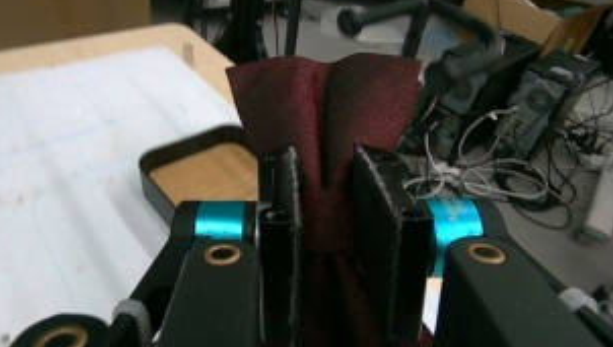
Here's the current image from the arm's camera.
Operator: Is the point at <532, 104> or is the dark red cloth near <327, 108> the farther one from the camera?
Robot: The point at <532, 104>
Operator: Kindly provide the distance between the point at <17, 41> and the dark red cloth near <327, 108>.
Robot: Approx. 193.5 centimeters
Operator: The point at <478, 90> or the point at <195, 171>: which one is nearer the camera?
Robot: The point at <195, 171>
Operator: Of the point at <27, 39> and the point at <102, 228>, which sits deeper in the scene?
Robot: The point at <27, 39>
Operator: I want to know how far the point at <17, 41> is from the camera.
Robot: Approx. 162.5 centimeters
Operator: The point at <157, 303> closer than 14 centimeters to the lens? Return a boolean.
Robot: True
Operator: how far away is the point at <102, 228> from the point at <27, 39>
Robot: Approx. 173.3 centimeters
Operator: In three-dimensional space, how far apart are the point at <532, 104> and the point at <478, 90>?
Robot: Approx. 24.1 centimeters
